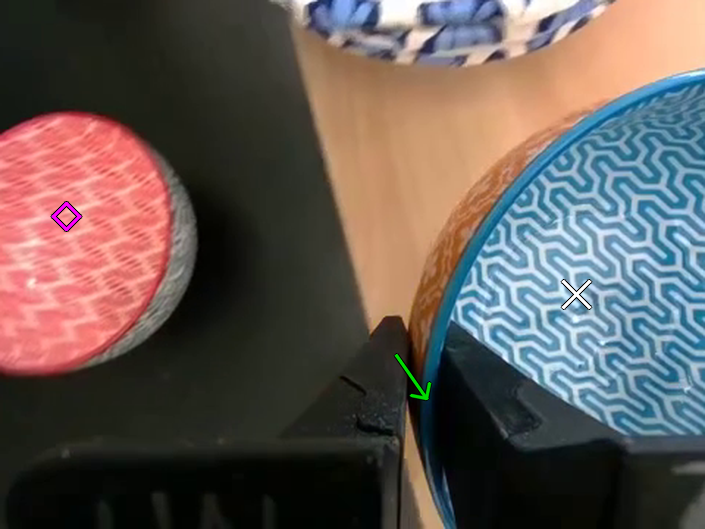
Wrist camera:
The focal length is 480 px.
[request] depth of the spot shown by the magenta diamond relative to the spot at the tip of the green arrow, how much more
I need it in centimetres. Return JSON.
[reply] {"value_cm": 18.7}
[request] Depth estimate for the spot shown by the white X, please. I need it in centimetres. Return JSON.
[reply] {"value_cm": 12.7}
